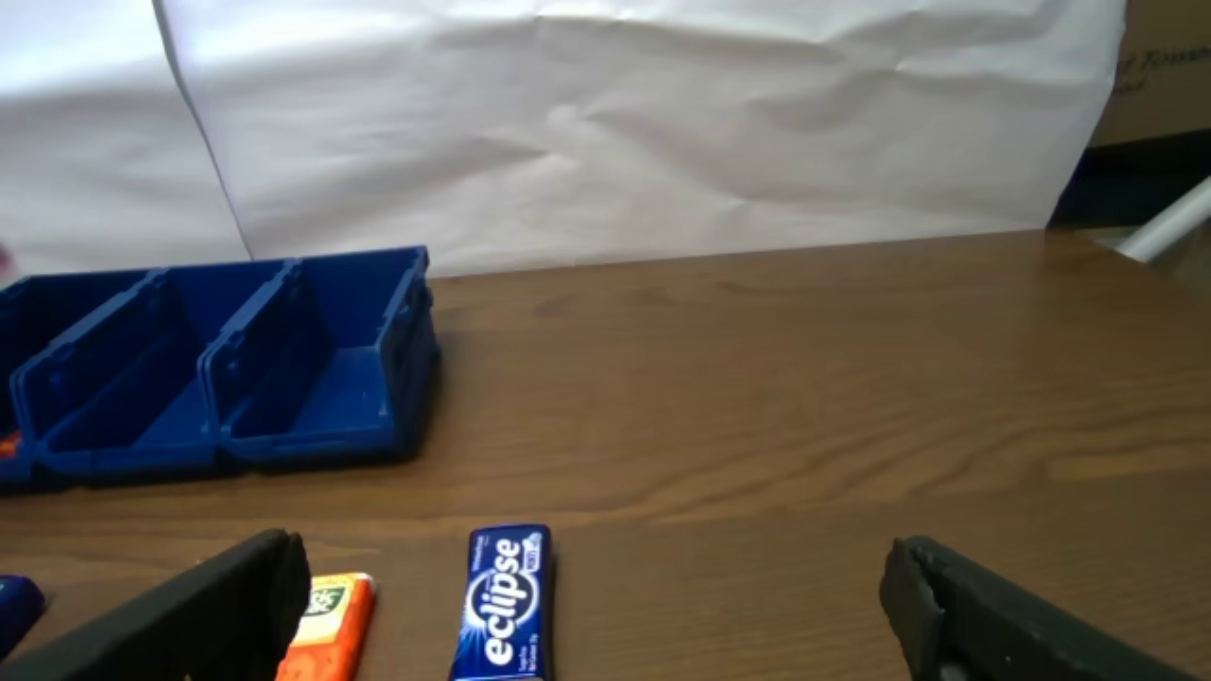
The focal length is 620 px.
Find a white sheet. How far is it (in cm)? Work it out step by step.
Location: (625, 133)
Endpoints: (209, 138), (1088, 138)
Apparent size = 1088 - 209 = 879 px
True size ≈ 81.3 cm
Depth = focal length * true size / apparent size = 620 * 81.3 / 879 = 57.3 cm
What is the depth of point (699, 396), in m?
0.423
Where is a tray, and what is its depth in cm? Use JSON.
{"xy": [322, 379], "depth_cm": 45.7}
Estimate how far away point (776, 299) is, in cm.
54.3
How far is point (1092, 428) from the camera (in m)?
0.373
